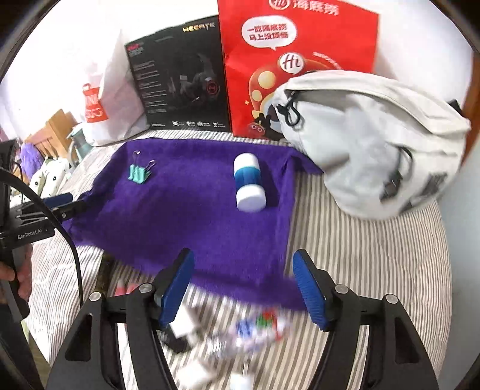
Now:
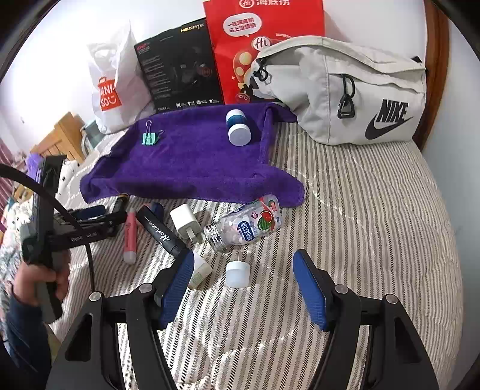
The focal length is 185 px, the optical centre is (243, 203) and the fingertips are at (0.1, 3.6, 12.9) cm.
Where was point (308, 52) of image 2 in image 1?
[368, 105]
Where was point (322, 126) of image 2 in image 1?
[355, 201]
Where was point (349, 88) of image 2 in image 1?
[404, 165]
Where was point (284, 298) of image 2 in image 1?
out of view
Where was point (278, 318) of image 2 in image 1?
out of view
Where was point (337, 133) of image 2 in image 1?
[371, 211]
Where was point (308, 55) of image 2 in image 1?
[367, 110]
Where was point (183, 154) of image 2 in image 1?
[177, 208]
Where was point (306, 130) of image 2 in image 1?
[333, 193]
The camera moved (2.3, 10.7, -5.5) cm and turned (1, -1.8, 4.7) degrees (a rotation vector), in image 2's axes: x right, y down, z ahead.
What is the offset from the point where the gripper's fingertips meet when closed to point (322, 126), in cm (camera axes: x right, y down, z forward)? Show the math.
Same point in image 1: (355, 201)
Lens distortion: too large to triangulate
Estimated depth ≈ 24.8 cm
Right of the camera ≈ 12.0 cm
Down from the camera ≈ -11.9 cm
From the fingertips = (right, down, depth) - fingertips = (12.0, -11.9, 24.8) - (0.1, 3.6, 12.9) = (11.9, -15.5, 11.9) cm
Would closing now pinch that exact spot? no
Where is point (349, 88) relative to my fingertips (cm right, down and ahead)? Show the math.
Same point in image 1: (404, 165)
Lens distortion: too large to triangulate
Estimated depth ≈ 18.8 cm
Right of the camera ≈ 14.7 cm
Down from the camera ≈ -16.1 cm
From the fingertips = (right, down, depth) - fingertips = (14.7, -16.1, 18.8) - (0.1, 3.6, 12.9) = (14.6, -19.7, 5.9) cm
Would closing now pinch that exact spot? no
